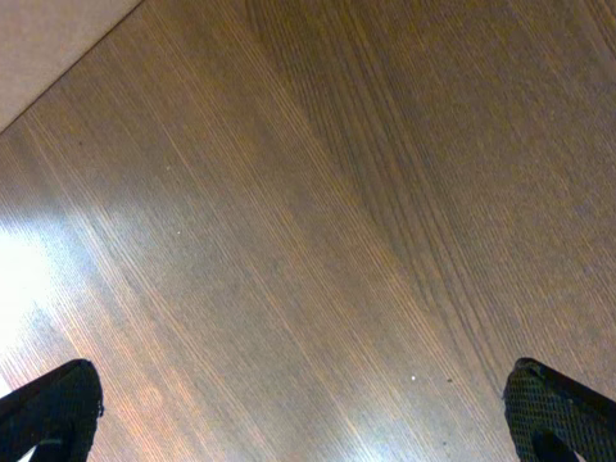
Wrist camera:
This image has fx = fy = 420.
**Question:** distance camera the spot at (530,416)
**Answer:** Around 8.5 centimeters

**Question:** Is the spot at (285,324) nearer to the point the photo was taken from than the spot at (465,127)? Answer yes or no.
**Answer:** No

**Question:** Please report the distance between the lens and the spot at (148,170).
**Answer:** Around 32.6 centimeters

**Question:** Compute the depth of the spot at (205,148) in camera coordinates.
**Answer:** Around 31.3 centimeters

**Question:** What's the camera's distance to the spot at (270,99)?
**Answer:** Around 29.7 centimeters

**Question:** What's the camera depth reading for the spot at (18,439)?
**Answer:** Around 6.9 centimeters

